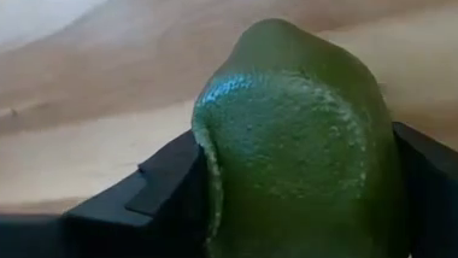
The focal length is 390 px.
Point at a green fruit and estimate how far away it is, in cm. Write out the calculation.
Location: (293, 122)
Endpoints: (209, 166), (394, 145)
Apparent span = √((394 − 209)² + (166 − 145)²) = 186 px
Real span ≈ 4.1 cm
Depth = focal length × real span ÷ apparent span = 390 × 4.1 ÷ 186 = 8.6 cm
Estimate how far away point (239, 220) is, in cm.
8.4
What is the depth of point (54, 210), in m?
0.180
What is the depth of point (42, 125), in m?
0.169
